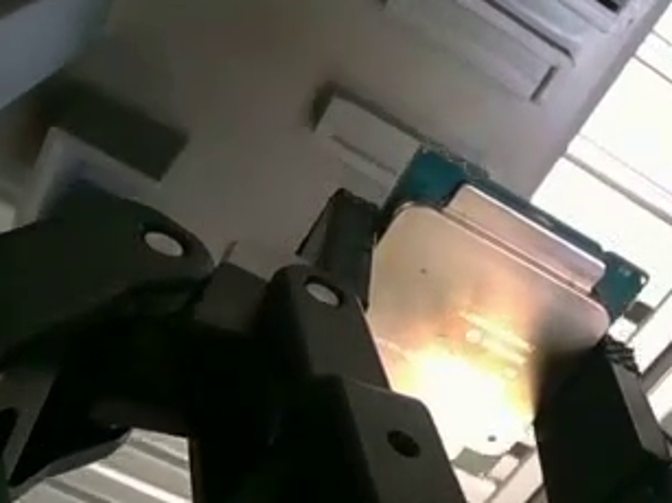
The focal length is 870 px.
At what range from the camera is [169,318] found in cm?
10.4

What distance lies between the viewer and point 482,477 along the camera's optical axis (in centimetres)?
35.4

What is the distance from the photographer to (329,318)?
105mm

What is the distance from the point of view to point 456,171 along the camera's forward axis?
13.5cm

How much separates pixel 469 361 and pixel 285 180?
164mm

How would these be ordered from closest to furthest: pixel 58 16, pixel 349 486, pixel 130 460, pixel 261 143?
1. pixel 349 486
2. pixel 58 16
3. pixel 261 143
4. pixel 130 460

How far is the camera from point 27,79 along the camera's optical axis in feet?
0.742

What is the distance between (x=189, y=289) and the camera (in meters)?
0.107

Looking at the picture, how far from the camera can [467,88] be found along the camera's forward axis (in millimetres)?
278

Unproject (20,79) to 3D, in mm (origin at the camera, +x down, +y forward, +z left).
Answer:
(-40, 219, 73)

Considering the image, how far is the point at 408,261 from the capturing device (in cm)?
13.8

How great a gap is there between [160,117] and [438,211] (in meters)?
0.179

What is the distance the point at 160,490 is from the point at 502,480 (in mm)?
148

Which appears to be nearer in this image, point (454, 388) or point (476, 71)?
point (454, 388)

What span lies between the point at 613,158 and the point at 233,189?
130 mm

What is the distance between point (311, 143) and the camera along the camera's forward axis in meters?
0.293

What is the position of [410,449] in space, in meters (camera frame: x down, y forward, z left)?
(0.020, 0.085, -0.007)

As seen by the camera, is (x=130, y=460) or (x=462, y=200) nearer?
(x=462, y=200)

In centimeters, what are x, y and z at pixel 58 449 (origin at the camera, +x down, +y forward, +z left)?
(2.2, 9.9, 3.1)

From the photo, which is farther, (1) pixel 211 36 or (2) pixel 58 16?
(1) pixel 211 36

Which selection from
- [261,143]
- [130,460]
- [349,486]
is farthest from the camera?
[130,460]

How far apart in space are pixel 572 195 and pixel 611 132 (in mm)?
26

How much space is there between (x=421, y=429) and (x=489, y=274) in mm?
54
